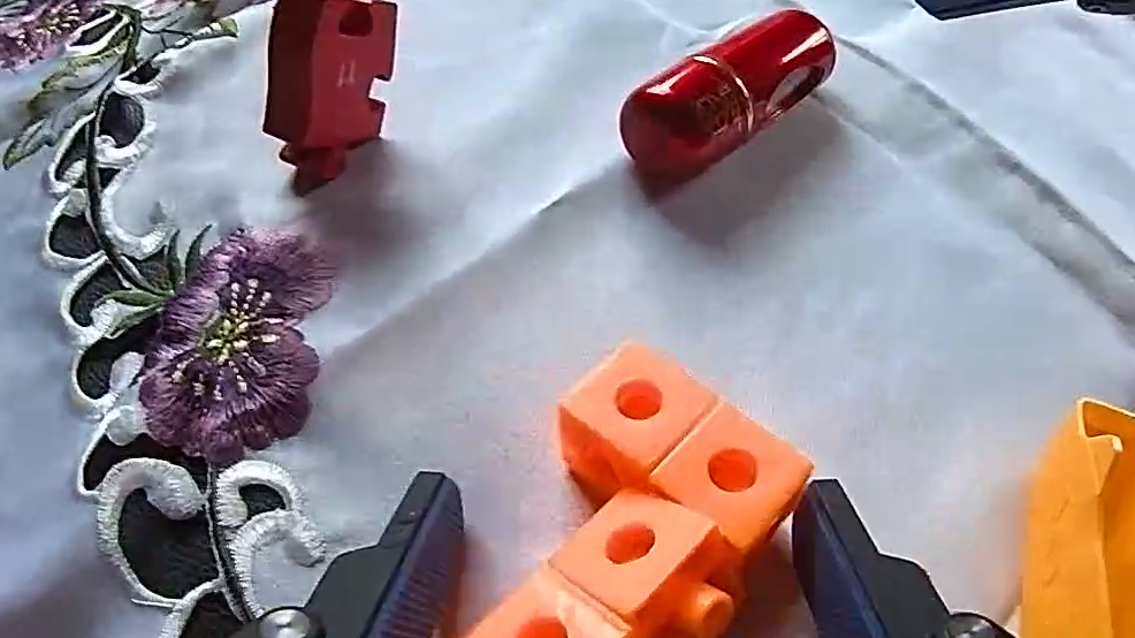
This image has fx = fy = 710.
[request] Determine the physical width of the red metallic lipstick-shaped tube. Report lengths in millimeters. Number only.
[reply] 24
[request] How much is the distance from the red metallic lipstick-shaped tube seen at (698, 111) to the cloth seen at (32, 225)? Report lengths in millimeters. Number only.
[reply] 187
